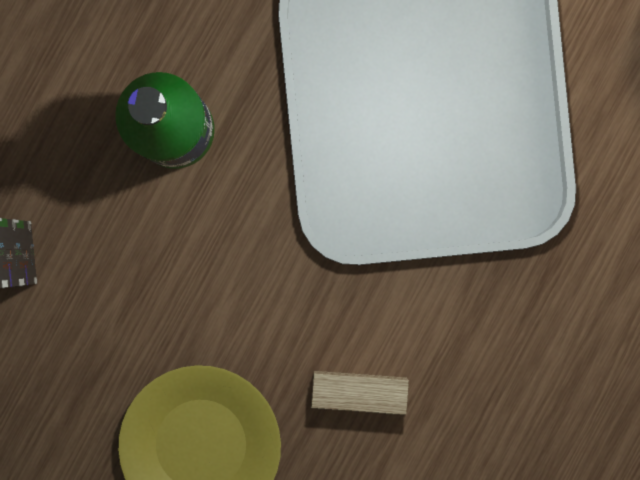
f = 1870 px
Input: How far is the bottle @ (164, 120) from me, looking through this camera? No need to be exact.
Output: 155 cm
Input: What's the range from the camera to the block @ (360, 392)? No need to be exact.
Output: 177 cm
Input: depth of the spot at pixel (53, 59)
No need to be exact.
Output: 182 cm
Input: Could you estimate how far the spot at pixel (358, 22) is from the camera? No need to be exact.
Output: 181 cm
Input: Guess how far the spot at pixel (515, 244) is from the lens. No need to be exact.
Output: 178 cm
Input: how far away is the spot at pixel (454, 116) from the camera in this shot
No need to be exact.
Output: 181 cm
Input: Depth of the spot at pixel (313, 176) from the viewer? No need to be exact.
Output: 181 cm
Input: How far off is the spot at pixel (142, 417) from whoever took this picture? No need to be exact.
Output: 180 cm
